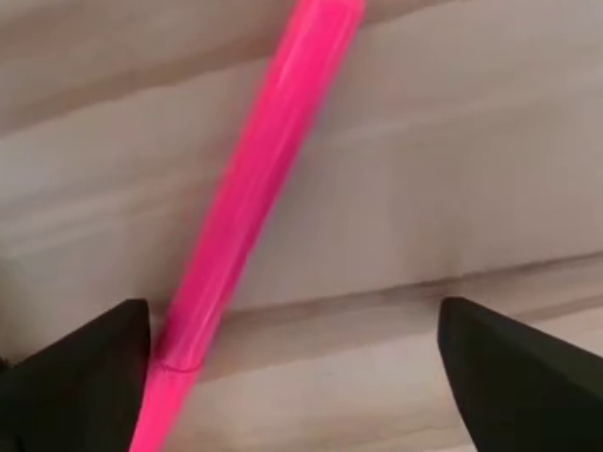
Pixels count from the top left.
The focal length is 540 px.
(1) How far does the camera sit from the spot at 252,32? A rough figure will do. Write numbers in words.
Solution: Eight centimetres
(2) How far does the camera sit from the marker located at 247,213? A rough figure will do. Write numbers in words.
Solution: Nine centimetres
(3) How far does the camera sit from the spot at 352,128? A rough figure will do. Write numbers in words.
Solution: Nine centimetres
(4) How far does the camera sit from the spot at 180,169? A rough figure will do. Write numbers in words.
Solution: Nine centimetres
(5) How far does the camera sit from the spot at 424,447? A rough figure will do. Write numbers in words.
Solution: Fifteen centimetres
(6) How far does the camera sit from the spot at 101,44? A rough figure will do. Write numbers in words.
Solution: Eight centimetres
